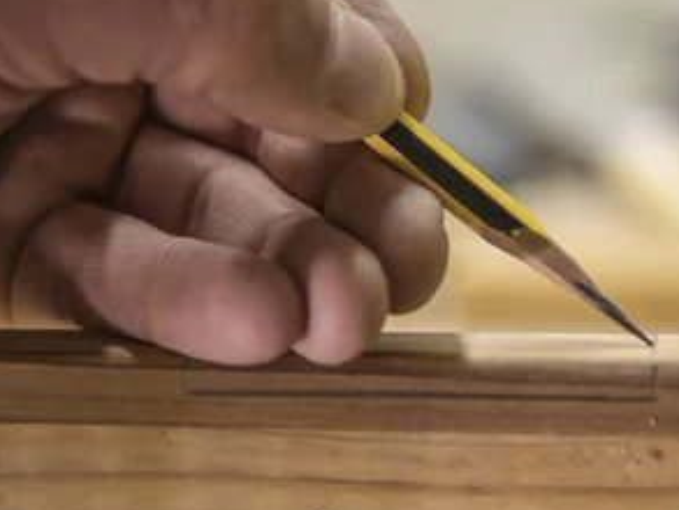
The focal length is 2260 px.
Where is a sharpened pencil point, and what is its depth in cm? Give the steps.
Pixel: (612, 311)
Edge pixels: (578, 283), (654, 346)
Size in pixels = sqrt((654 - 578)^2 + (346 - 283)^2) = 99 px
Actual size: about 1.3 cm
Depth = focal length * actual size / size in pixels = 2260 * 1.3 / 99 = 29.7 cm
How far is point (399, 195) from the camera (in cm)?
31.0
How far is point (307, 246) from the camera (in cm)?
29.7
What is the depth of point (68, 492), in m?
0.294
